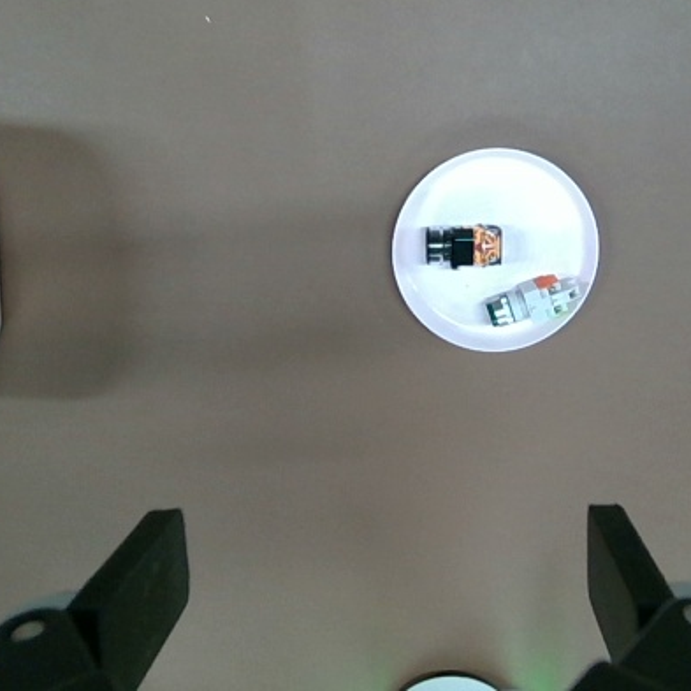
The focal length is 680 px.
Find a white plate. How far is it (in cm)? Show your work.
Position in the image: (507, 189)
Edge pixels: (392, 250), (598, 250)
Size in the image = 598 - 392 = 206 px
True size ≈ 18.6 cm
Depth = focal length · true size / size in the image = 680 · 18.6 / 206 = 61.4 cm
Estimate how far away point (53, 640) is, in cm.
10.1
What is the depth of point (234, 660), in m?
0.72
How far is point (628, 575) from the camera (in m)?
0.12
